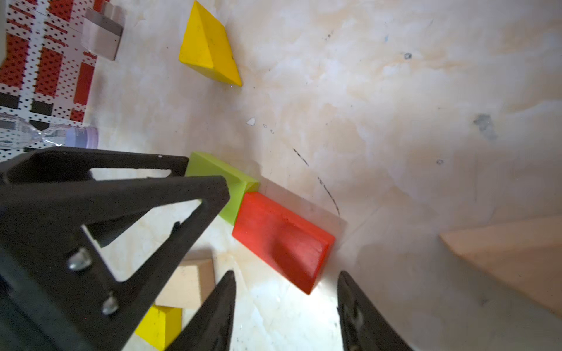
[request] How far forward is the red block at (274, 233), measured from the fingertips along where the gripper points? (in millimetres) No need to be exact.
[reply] 23 mm
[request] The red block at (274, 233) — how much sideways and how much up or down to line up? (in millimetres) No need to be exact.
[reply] 5 mm to the left; 9 mm up
